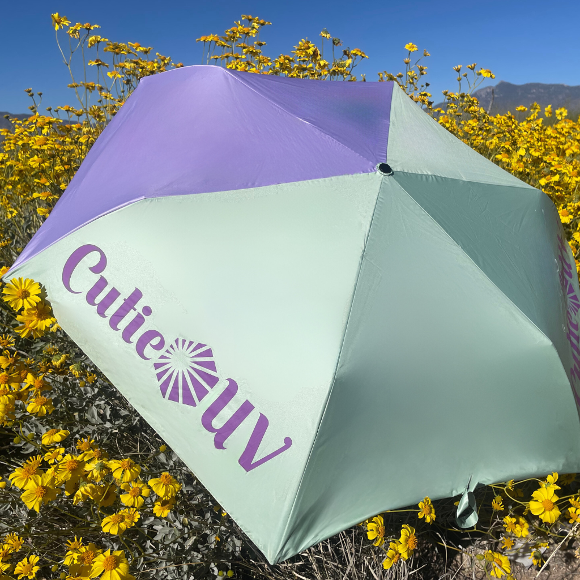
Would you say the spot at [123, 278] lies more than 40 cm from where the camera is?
Yes.
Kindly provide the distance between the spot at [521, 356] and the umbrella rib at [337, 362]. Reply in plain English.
It's about 29.6 cm.
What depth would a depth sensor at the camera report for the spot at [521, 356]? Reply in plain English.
The depth is 86.6 cm.
